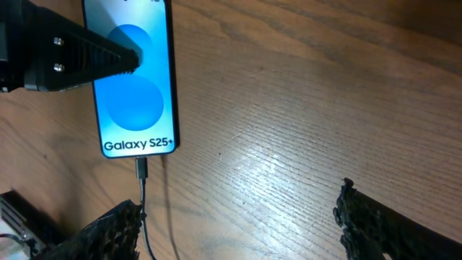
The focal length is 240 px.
Query: Looking at this frame, how far are the fingertips from the phone? Report lengths in meters. Just the number.
Result: 0.183
